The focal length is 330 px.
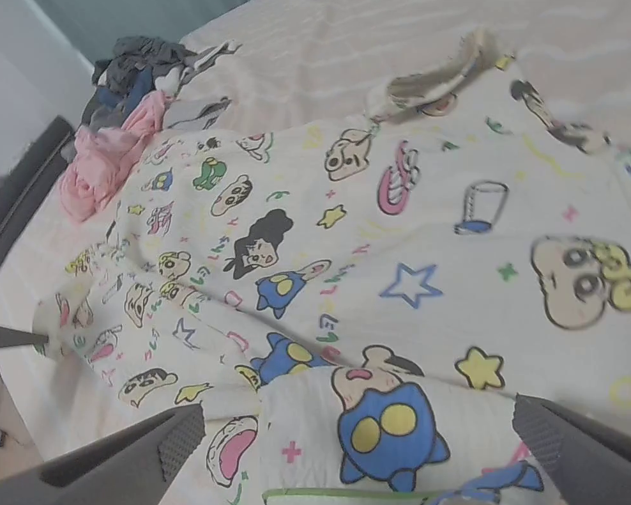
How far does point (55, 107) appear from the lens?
1.985 meters

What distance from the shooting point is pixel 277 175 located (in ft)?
0.977

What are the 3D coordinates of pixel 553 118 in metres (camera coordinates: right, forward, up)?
(0.163, 0.184, 0.093)

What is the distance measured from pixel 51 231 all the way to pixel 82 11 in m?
2.035

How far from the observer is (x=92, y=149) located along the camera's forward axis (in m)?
0.514

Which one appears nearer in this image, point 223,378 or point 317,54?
point 223,378

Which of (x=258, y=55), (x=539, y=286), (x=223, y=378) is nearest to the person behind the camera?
(x=539, y=286)

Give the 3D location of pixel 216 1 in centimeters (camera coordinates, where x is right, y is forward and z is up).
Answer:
(-53.0, 140.9, 126.1)

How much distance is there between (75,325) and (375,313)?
35.2cm

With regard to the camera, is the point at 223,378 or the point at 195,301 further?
the point at 195,301

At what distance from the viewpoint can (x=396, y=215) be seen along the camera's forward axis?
0.677 feet

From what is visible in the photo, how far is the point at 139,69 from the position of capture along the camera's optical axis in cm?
73.2

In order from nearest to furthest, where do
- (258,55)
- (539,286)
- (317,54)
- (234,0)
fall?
(539,286) → (317,54) → (258,55) → (234,0)

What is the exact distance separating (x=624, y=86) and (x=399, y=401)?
261 mm

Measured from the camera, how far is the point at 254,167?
0.322 meters

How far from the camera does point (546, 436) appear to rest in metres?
0.069

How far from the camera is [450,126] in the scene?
0.213 meters

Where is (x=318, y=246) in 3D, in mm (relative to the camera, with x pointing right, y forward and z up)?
(2, 230, 4)

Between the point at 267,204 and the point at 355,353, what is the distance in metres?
0.160

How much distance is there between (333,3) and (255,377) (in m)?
0.691

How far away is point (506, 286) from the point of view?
4.96 inches

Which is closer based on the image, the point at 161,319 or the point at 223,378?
the point at 223,378

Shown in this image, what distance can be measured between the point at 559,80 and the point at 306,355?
10.62 inches
